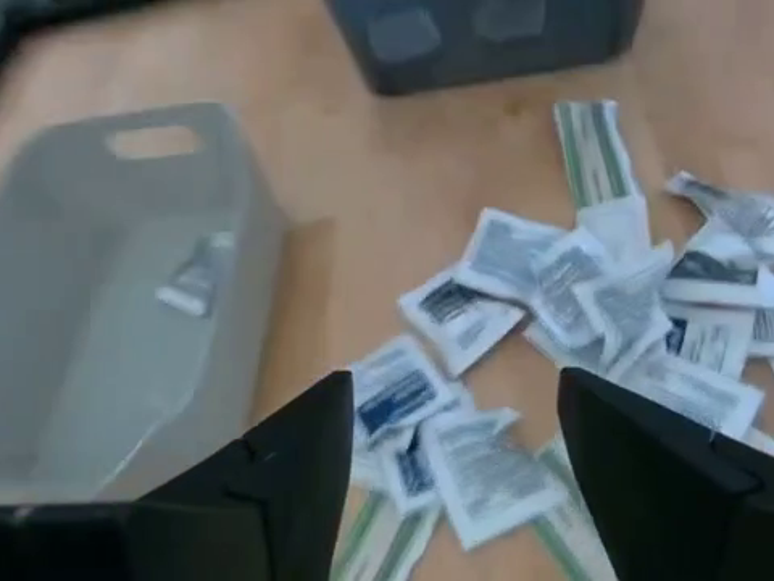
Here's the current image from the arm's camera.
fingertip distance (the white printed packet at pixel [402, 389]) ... 0.140 m
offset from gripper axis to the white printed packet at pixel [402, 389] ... 0.011 m left, then 0.070 m down
